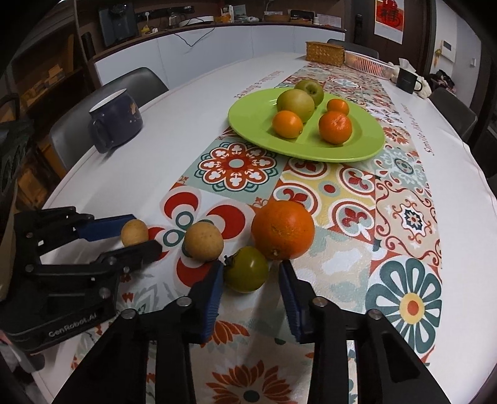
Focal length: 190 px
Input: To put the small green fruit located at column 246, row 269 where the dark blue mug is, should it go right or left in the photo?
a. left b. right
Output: a
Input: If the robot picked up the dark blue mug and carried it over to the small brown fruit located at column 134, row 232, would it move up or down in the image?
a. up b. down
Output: b
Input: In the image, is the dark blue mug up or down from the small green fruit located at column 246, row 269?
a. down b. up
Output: b
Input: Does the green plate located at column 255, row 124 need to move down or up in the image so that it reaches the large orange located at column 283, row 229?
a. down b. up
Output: a
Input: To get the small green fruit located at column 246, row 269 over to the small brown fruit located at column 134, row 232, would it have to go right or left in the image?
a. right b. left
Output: b
